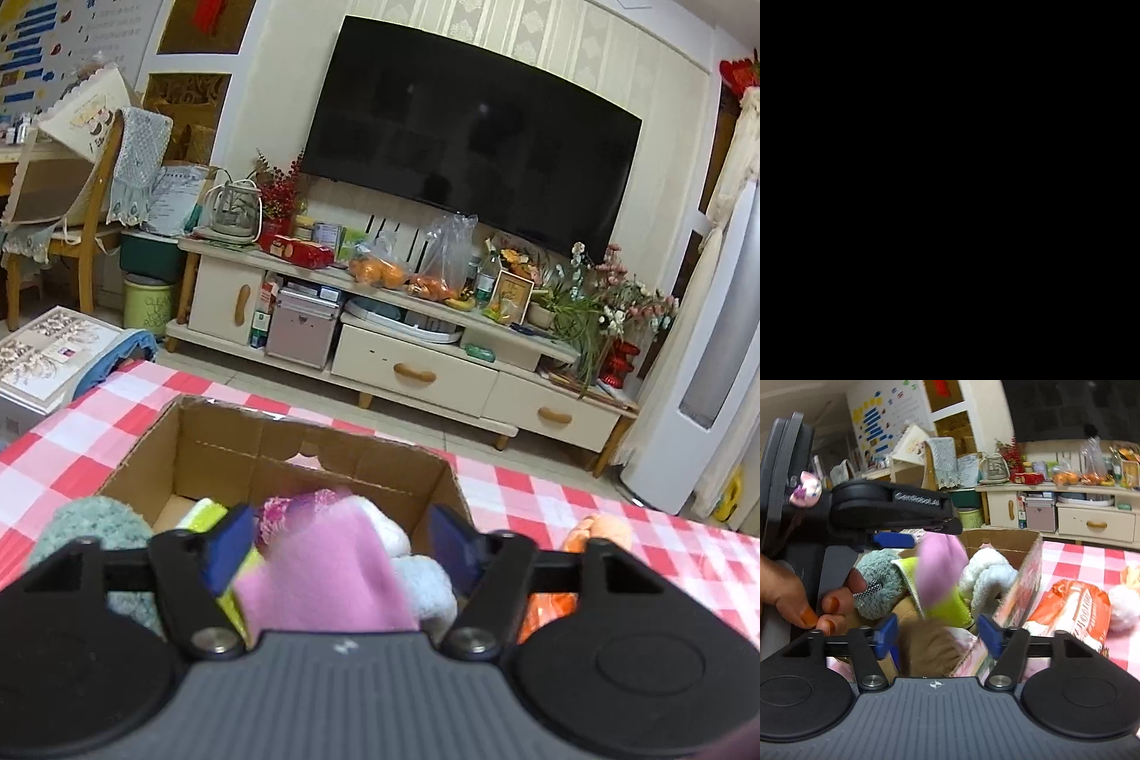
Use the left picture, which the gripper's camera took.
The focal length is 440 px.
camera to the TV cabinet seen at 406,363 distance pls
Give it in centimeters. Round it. Estimated at 141 cm.
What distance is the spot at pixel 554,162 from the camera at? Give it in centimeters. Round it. 136 cm or so.
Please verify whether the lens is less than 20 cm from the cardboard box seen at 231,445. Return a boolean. False
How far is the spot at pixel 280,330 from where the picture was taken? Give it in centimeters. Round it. Depth: 138 cm.
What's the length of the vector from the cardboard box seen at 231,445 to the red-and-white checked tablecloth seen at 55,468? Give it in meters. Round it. My estimate is 0.17 m.
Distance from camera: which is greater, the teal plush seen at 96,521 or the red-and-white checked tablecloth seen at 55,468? The red-and-white checked tablecloth.
